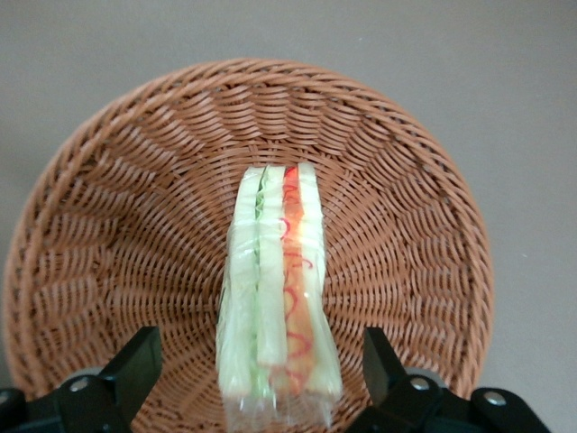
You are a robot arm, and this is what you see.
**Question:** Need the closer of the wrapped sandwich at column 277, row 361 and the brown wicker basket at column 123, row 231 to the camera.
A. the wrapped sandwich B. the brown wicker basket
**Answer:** A.

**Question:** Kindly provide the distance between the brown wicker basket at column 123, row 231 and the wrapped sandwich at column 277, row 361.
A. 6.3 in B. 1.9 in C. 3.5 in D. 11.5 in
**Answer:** A.

